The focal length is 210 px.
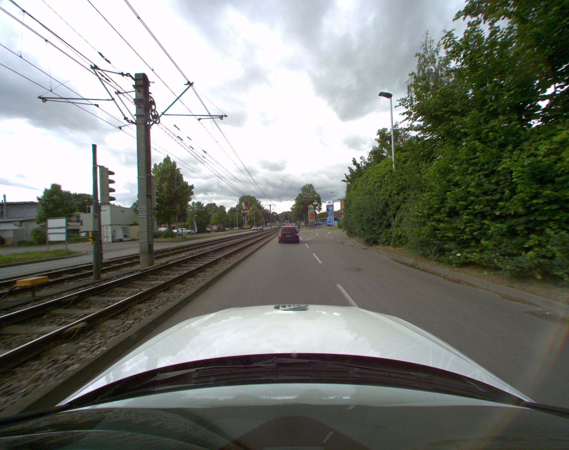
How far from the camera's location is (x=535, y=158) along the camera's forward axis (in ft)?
13.5

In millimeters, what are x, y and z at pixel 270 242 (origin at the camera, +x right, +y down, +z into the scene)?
(-1592, 1632, 18812)

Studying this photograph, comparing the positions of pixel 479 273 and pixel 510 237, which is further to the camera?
pixel 479 273

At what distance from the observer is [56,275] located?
7.37m

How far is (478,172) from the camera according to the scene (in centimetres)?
513

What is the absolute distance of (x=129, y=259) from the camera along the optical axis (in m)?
10.6

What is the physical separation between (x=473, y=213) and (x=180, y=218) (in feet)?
114

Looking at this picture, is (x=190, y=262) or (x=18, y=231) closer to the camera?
(x=190, y=262)

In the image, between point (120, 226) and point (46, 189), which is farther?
point (46, 189)

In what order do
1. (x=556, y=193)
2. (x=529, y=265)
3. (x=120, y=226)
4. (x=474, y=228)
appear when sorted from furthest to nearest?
(x=120, y=226), (x=474, y=228), (x=529, y=265), (x=556, y=193)

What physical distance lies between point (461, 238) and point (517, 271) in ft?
4.83

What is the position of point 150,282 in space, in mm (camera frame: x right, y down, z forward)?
(-3879, 1614, 5980)

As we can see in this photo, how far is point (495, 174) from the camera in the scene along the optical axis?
483 cm

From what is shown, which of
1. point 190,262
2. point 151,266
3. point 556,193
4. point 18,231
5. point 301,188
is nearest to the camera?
point 556,193

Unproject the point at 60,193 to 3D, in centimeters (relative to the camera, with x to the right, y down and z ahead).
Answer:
(-3937, -519, 3683)

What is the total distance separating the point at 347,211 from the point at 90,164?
63.0 ft

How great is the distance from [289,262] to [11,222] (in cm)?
5533

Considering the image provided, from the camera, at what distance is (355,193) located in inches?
663

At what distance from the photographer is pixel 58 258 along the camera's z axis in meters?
14.3

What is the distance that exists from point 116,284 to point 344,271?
252 inches

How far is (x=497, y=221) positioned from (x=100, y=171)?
35.3 ft

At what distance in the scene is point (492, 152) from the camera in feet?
15.3

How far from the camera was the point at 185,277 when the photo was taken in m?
6.02
